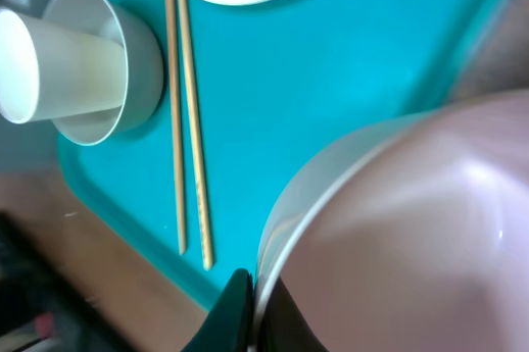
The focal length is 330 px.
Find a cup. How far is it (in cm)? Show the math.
Position in the image: (56, 67)
Edge pixels: (37, 120), (66, 27)
Size in pixels = sqrt((66 - 37)^2 + (120 - 27)^2) = 97 px
Actual size: about 6.8 cm
Distance from the camera = focal length * actual size / size in pixels = 330 * 6.8 / 97 = 23.1 cm
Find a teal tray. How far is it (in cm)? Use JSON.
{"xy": [326, 60], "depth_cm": 20.5}
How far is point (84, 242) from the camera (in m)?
0.382
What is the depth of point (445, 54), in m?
0.171
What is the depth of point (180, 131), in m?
0.272
